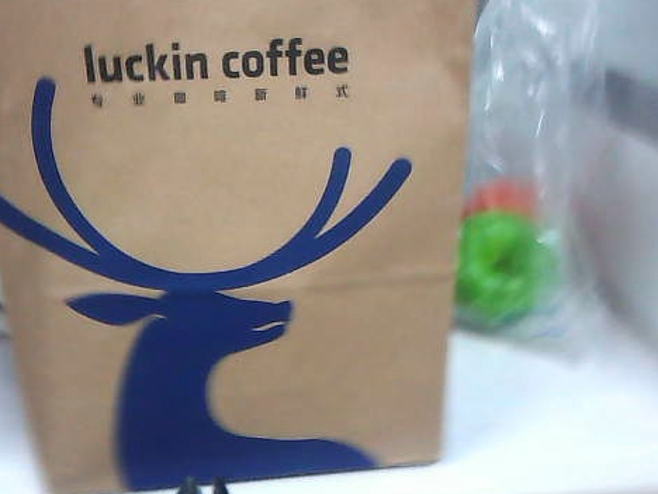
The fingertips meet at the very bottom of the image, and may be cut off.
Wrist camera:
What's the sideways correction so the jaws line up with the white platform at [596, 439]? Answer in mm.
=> Right 195 millimeters
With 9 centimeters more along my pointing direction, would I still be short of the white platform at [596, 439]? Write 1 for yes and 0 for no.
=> 1
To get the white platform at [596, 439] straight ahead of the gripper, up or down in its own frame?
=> Down
